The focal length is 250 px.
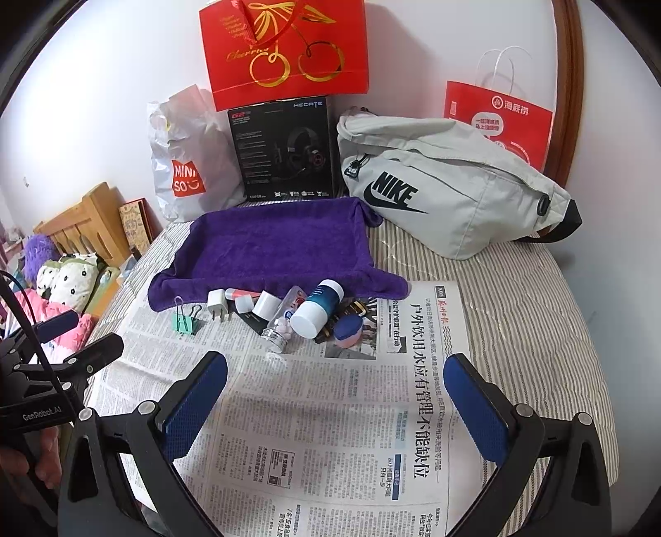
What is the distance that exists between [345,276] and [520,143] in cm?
44.7

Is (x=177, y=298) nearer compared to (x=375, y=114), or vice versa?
(x=177, y=298)

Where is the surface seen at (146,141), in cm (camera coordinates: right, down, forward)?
(-58.8, -43.2, 53.0)

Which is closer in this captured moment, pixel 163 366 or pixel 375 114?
pixel 163 366

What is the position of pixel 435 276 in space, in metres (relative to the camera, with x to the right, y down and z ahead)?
(0.149, -0.008, 0.362)

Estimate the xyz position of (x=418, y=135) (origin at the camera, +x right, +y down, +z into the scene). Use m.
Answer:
(0.137, -0.245, 0.360)

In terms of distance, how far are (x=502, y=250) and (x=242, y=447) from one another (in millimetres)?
496

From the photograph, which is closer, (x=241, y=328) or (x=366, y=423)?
(x=366, y=423)

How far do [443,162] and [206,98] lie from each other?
19.68 inches

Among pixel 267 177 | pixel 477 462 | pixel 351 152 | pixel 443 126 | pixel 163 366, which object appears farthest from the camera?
pixel 267 177

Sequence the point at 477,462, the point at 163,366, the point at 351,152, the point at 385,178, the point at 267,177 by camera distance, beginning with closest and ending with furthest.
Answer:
the point at 477,462, the point at 163,366, the point at 385,178, the point at 351,152, the point at 267,177

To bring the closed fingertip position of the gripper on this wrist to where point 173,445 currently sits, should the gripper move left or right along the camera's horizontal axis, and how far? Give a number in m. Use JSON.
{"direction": "left", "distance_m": 0.053}

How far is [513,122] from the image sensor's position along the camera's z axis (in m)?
0.33

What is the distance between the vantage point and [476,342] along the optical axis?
277mm

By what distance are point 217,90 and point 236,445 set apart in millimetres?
583

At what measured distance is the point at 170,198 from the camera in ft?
1.56

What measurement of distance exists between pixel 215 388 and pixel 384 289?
0.27 metres

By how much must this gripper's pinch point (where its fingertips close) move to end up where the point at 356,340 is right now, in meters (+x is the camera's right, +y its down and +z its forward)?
(0.022, 0.031, 0.159)

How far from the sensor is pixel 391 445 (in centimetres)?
20.4

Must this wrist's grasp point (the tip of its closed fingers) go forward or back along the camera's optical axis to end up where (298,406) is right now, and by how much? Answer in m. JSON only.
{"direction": "forward", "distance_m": 0.107}

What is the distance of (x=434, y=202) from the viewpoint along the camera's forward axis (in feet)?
1.12

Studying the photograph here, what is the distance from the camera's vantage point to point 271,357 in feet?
0.94

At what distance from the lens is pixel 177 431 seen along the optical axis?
0.198 ft

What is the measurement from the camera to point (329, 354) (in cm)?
28.6

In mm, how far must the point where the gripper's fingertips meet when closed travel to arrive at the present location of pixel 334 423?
138

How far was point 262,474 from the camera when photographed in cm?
18.5

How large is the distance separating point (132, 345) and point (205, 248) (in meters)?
0.23
